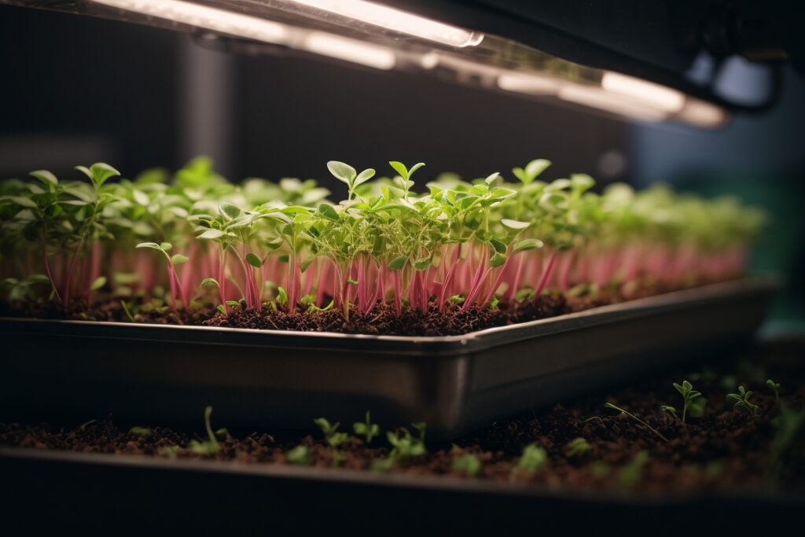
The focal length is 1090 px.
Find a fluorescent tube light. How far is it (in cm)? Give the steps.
Pixel: (610, 102)
Edge pixels: (560, 90), (667, 116)
Apparent span = √((667 - 560)² + (116 - 90)²) = 110 px
Physical span ≈ 6.5 cm
Distance from the camera = focal length · physical span / apparent span = 1090 · 6.5 / 110 = 64.4 cm
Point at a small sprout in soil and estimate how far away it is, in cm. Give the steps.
Pixel: (635, 418)
Edge pixels: (604, 402), (667, 439)
Apparent span = √((667 - 604)² + (439 - 402)²) = 73 px
Physical span ≈ 3.2 cm
Distance from the camera = focal length · physical span / apparent span = 1090 · 3.2 / 73 = 47.8 cm
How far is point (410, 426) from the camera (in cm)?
45.4
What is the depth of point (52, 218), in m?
0.510
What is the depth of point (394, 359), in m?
0.447
